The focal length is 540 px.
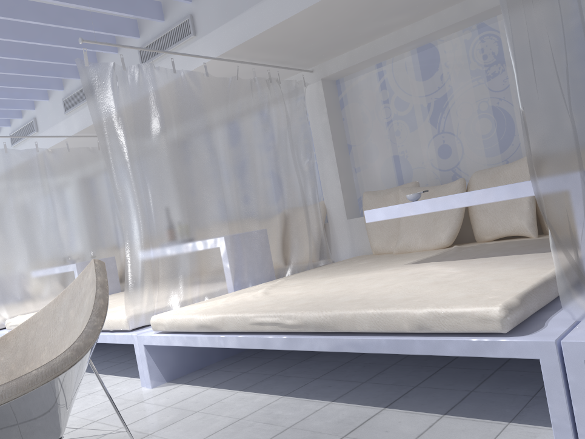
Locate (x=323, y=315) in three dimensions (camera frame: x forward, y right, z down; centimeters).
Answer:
(207, 12, 37)

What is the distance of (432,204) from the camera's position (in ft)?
8.48

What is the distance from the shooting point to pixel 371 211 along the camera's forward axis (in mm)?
2815

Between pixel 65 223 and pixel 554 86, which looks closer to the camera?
pixel 554 86

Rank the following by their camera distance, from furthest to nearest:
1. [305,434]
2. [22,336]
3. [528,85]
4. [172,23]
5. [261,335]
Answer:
[172,23] > [261,335] > [22,336] > [305,434] > [528,85]

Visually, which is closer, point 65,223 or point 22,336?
point 22,336

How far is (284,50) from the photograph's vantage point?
391cm

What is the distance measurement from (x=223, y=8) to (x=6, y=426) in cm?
302

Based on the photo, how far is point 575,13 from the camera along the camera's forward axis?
207 cm

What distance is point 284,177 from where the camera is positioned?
4053mm

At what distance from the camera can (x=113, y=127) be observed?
3.06m

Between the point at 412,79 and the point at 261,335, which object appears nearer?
the point at 261,335

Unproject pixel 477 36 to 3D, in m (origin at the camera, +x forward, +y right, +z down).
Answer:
(3.76, 1.29, -1.27)

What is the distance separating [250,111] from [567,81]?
7.71 feet

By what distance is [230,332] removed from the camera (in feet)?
8.32

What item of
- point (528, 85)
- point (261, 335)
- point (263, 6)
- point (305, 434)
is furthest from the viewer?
point (263, 6)

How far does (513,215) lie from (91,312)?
2.58 m

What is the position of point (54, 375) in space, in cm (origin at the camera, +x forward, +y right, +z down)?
(148, -66, 43)

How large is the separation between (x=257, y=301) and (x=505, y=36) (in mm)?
2490

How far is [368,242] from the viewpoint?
4.32m

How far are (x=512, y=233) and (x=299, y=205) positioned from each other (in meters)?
1.53

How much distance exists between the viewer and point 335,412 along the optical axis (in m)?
2.09

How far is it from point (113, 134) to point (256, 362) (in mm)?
1542
